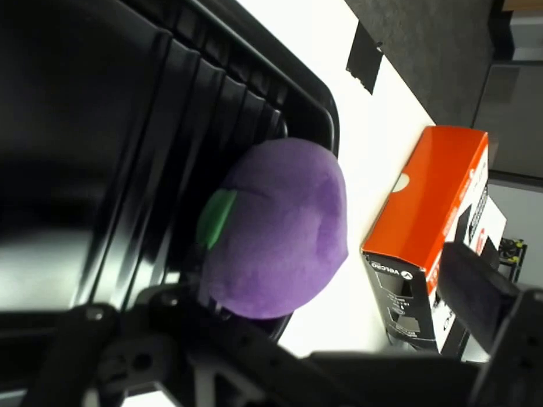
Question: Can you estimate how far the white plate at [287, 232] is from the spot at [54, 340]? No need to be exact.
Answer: I don't see the white plate anywhere in the frame.

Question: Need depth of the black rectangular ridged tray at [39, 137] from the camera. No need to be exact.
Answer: 0.13 m

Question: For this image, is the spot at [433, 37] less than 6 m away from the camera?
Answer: yes

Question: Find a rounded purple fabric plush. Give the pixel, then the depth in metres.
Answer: [281, 230], 0.17 m

